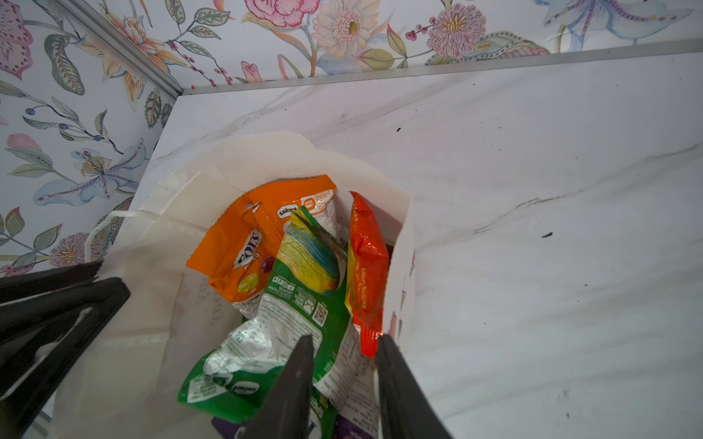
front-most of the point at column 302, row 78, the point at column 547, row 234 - the point at column 547, row 234
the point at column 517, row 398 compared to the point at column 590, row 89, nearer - the point at column 517, row 398
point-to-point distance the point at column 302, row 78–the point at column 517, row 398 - 62.2 cm
